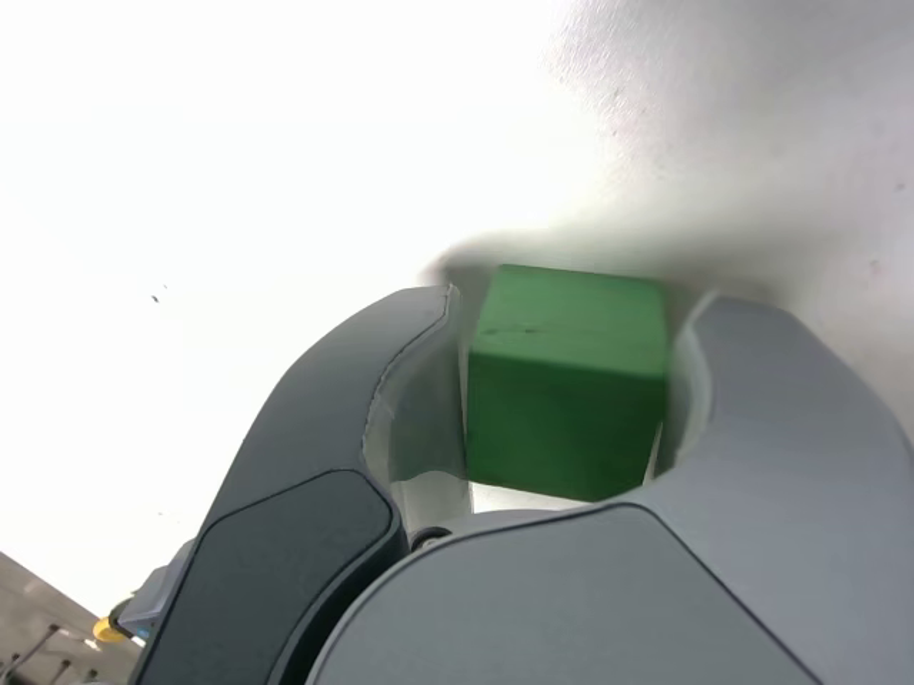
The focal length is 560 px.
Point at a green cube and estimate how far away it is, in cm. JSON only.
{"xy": [566, 386], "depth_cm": 11.2}
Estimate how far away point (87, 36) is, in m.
0.133
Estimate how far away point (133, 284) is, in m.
0.178
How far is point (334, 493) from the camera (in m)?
0.072
